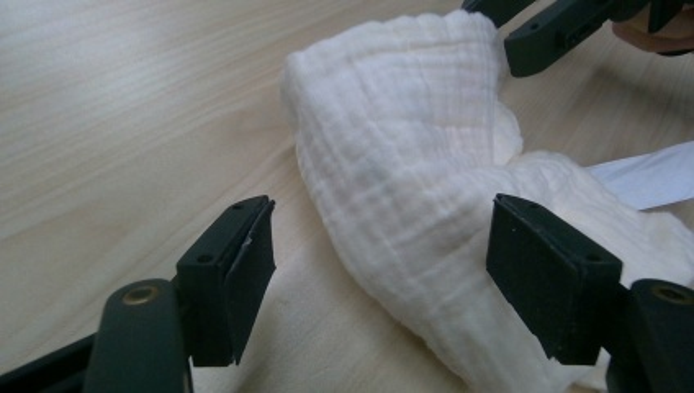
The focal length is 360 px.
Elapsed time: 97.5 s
Need depth of pixel x=182, y=246 from the camera. [inches] Just the number.

5.2

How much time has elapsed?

The elapsed time is 97.5 s.

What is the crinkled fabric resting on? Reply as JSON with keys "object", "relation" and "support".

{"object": "crinkled fabric", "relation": "on", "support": "wood-grain surface"}

Would you say the cloth near x=410, y=164 sits under 2 inches away from the camera? Return a boolean.

false

Which of the two, pixel x=557, y=100 or pixel x=198, y=220, is further from the camera?

pixel x=557, y=100

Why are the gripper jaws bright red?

They aren't red; they're black.

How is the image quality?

The image is somewhat soft and grainy, with dim, muted lighting.

